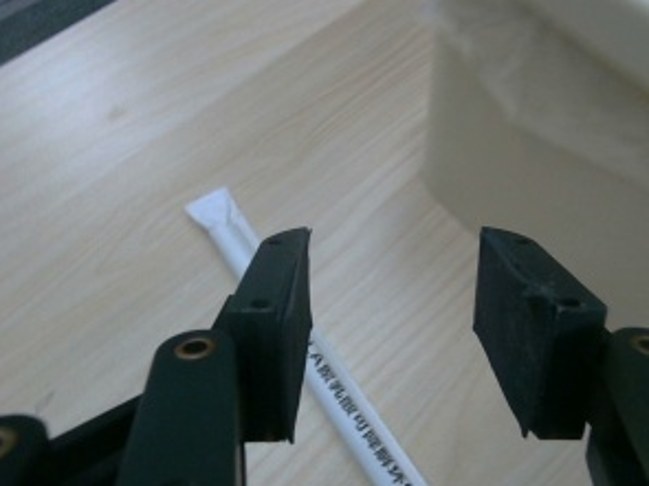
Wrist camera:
estimated 3D distance, the spot at [150, 207] to the straw at [333, 390]: 13.7 centimeters
the straw at [333, 390] depth value: 21.5 centimeters
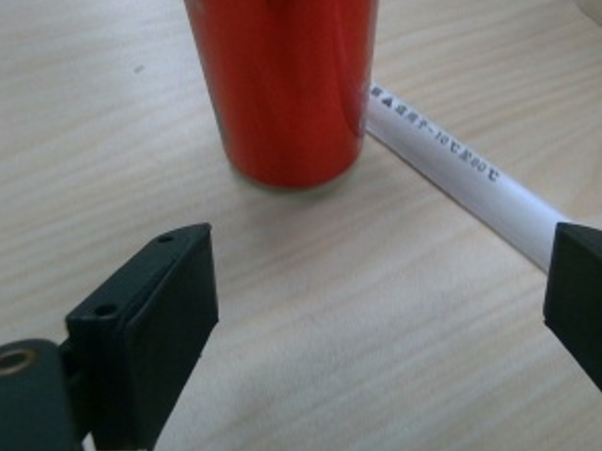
estimated 3D distance, the upright red can at [280, 70] to the white tube at [464, 182]: 8.1 centimeters
the spot at [392, 441] depth value: 12.2 centimeters
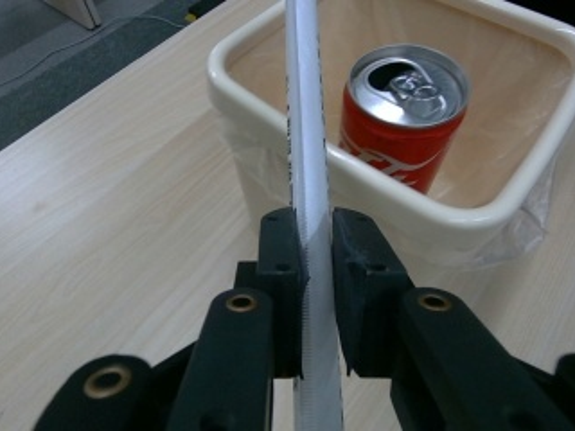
estimated 3D distance, the ruler at [304, 135] to the shiny red metal can at [403, 117]: 7.2 centimeters
the shiny red metal can at [403, 117] depth value: 17.1 centimeters
